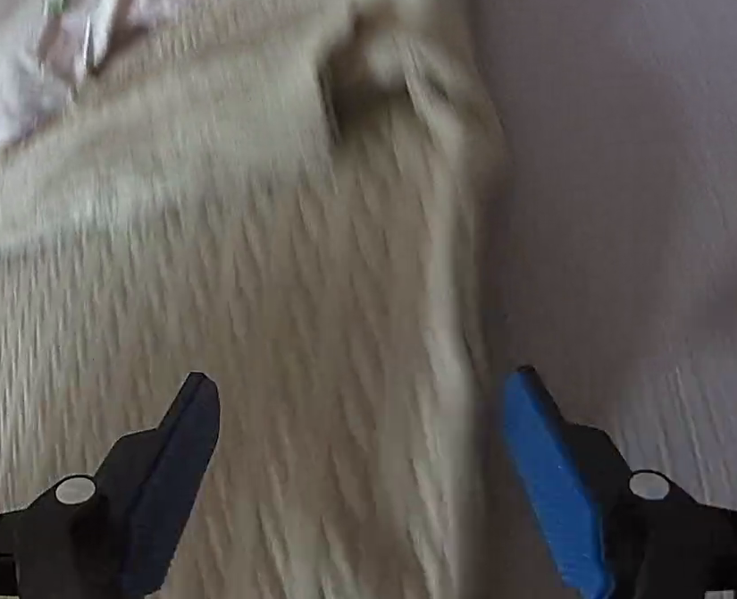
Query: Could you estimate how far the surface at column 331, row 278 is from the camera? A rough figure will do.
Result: Roughly 183 millimetres.
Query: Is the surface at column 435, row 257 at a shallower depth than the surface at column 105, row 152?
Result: Yes.
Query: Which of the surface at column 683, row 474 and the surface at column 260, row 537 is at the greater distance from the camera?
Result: The surface at column 260, row 537.
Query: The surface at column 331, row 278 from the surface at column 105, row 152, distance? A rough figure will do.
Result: Roughly 235 millimetres.
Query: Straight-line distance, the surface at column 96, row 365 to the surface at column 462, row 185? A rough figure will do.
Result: Roughly 184 millimetres.
